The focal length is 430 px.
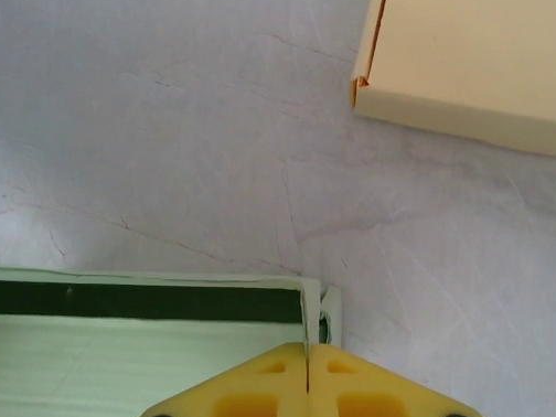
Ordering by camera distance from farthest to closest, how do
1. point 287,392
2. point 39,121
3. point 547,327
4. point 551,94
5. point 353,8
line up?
point 39,121 → point 353,8 → point 547,327 → point 551,94 → point 287,392

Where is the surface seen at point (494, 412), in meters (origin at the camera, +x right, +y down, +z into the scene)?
(0.104, 0.097, 0.201)

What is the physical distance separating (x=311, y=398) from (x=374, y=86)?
0.14 m

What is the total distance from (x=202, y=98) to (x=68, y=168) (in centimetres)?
8.4

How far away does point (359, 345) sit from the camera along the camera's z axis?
213 millimetres

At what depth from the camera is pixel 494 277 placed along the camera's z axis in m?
0.20

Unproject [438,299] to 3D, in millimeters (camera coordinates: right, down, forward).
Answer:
(79, 45, 208)

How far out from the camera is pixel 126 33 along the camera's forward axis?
244 mm

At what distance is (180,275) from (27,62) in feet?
0.50

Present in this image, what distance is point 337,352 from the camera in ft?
0.28

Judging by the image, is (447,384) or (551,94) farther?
(447,384)

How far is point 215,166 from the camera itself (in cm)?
23.1

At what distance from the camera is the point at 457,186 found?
0.21 meters

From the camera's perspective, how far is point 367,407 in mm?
71

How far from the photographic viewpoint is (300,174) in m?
0.22

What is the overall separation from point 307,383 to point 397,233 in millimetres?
152

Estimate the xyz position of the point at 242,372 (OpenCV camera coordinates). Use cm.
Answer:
(-0.6, 2.9, 7.8)

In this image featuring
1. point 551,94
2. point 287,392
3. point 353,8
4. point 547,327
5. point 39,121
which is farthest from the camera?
point 39,121

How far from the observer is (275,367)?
81 millimetres

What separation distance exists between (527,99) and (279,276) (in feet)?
0.45

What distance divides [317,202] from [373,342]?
0.07 meters

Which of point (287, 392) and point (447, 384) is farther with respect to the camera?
point (447, 384)

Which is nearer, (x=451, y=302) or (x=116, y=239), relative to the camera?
(x=451, y=302)
